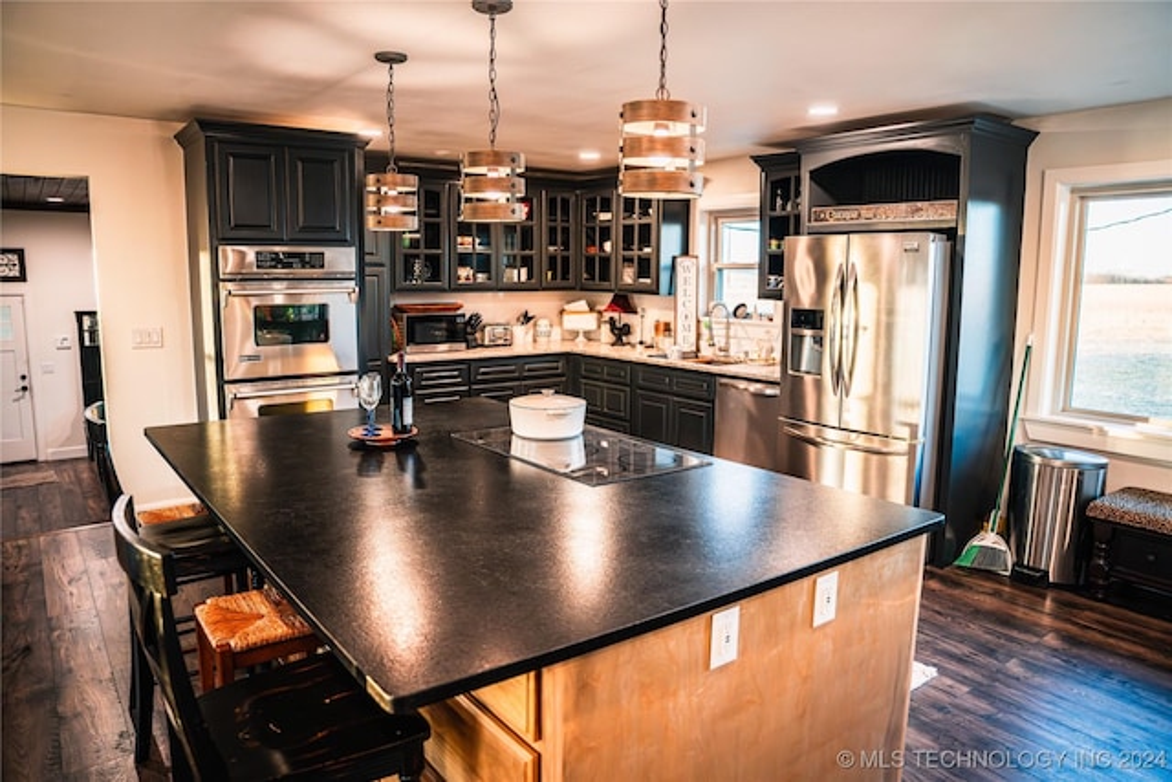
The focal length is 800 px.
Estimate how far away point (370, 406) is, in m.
3.120
